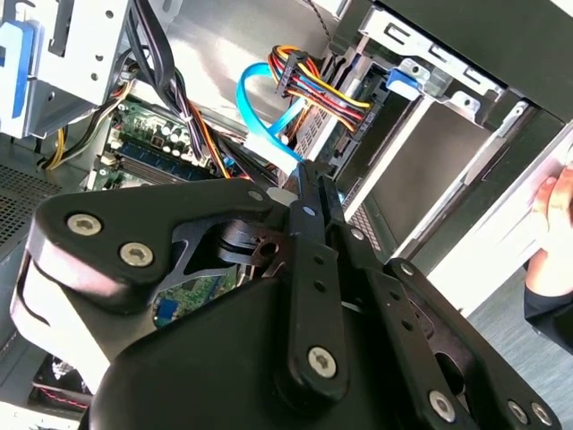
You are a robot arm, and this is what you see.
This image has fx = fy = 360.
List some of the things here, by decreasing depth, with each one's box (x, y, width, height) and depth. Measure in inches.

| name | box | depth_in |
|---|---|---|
| green circuit board | [153, 267, 84, 60] | 17.6 |
| green circuit board | [91, 167, 59, 24] | 14.2 |
| green circuit board | [118, 99, 92, 68] | 13.1 |
| multicolored wire bundle | [38, 81, 95, 89] | 12.7 |
| black cable bundle | [217, 135, 61, 55] | 11.6 |
| multicolored wire bundle | [175, 69, 57, 109] | 11.1 |
| black cable bundle | [126, 0, 79, 157] | 9.8 |
| multicolored wire bundle | [268, 46, 103, 86] | 7.3 |
| blue flat cable | [236, 63, 69, 99] | 6.6 |

